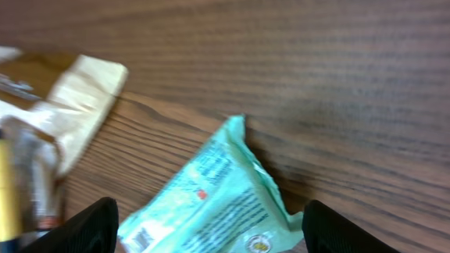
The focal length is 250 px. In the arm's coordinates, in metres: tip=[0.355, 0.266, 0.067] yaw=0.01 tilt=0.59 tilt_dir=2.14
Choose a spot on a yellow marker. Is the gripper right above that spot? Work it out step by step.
Yellow marker: at (1, 198)
Going straight down, the gripper lands at: (241, 188)
Offset right in the image ≈ -0.173 m
Offset up in the image ≈ -0.017 m
Image right, in the arm's axes = (cos(yaw), sin(yaw)) = (cos(0.01), sin(0.01)) = (1.000, 0.010)
Image up, in the arm's axes = (-sin(yaw), cos(yaw)) = (-0.010, 1.000)
Move = offset right × image right + offset up × image up = -0.173 × (1.000, 0.010) + (-0.017) × (-0.010, 1.000) = (-0.173, -0.019) m
Target = tip + move = (0.355, 0.266) + (-0.173, -0.019) = (0.182, 0.247) m
Length of the move = √((-0.173)² + (-0.019)²) = 0.174 m
Lined up (within 0.02 m)? 0.174 ≥ 0.02, so no
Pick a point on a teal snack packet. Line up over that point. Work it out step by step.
Teal snack packet: at (216, 217)
Going straight down, the gripper lands at: (241, 188)
Offset right in the image ≈ -0.015 m
Offset up in the image ≈ -0.018 m
Image right, in the arm's axes = (cos(yaw), sin(yaw)) = (cos(0.01), sin(0.01)) = (1.000, 0.010)
Image up, in the arm's axes = (-sin(yaw), cos(yaw)) = (-0.010, 1.000)
Move = offset right × image right + offset up × image up = -0.015 × (1.000, 0.010) + (-0.018) × (-0.010, 1.000) = (-0.015, -0.018) m
Target = tip + move = (0.355, 0.266) + (-0.015, -0.018) = (0.340, 0.248) m
Length of the move = √((-0.015)² + (-0.018)²) = 0.023 m
Already lined up (within 0.02 m)? 0.023 ≥ 0.02, so no
